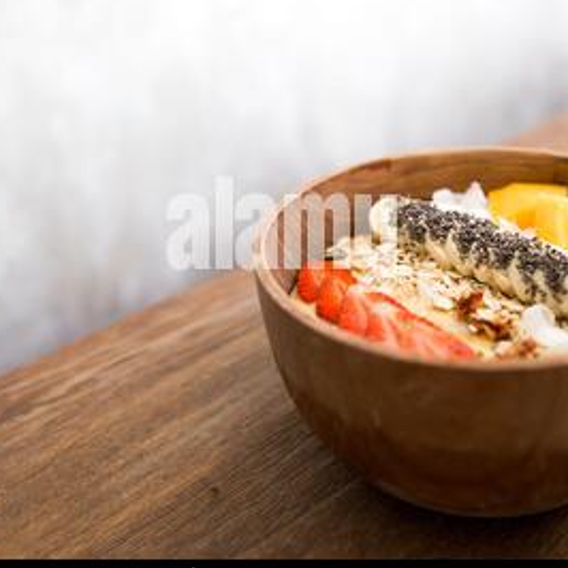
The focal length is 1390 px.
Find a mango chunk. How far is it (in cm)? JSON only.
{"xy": [522, 201], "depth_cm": 49.1}
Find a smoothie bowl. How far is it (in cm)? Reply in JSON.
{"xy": [490, 319], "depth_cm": 43.5}
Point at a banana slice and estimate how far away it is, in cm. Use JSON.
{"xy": [528, 267], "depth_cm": 44.6}
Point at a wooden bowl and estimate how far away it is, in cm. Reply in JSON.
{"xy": [494, 400], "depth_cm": 38.0}
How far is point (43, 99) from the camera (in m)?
0.58
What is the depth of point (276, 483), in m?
0.45
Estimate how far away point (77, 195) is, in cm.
61.1
